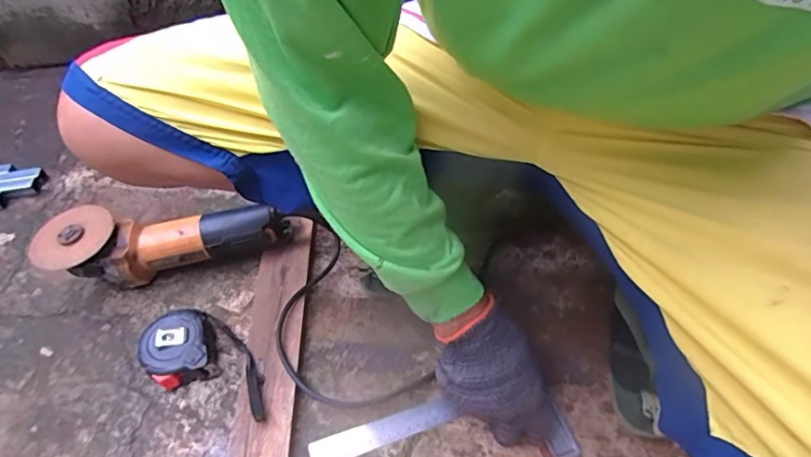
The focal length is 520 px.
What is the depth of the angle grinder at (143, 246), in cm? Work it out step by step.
Edges: (32, 238), (283, 240)
Actual span ≈ 31.6 cm
Apparent span = √((283 − 32)² + (240 − 238)²) = 251 px
Depth = focal length × actual span / apparent span = 520 × 31.6 / 251 = 65.5 cm
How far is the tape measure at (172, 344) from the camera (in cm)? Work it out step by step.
Edges: (175, 309), (175, 389)
Actual span ≈ 9.1 cm
Apparent span = 389 − 309 = 80 px
Depth = focal length × actual span / apparent span = 520 × 9.1 / 80 = 59.1 cm
